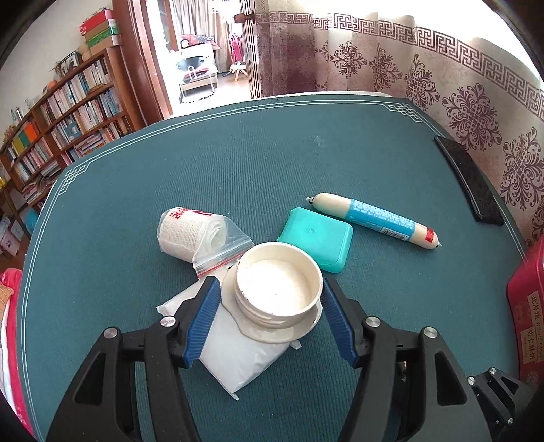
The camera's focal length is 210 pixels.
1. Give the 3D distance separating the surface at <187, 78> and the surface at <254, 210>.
340.6 centimetres
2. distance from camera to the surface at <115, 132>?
110.9 centimetres
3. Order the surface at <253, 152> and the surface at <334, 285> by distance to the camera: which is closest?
The surface at <334, 285>
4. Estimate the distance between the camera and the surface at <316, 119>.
26.3 centimetres
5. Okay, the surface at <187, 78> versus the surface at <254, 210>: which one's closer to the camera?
The surface at <254, 210>
